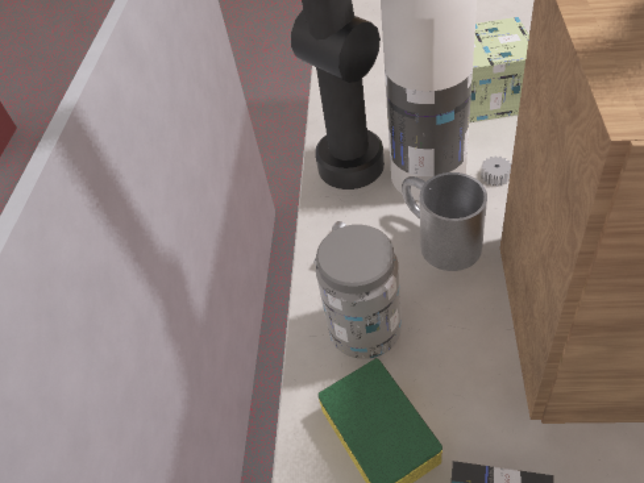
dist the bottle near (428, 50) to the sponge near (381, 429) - 33.0 cm.
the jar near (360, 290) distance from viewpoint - 49.6 cm.
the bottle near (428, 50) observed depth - 54.5 cm.
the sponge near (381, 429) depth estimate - 50.4 cm.
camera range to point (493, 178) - 69.0 cm.
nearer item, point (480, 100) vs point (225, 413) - Point (480, 100).
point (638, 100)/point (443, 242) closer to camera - Point (638, 100).
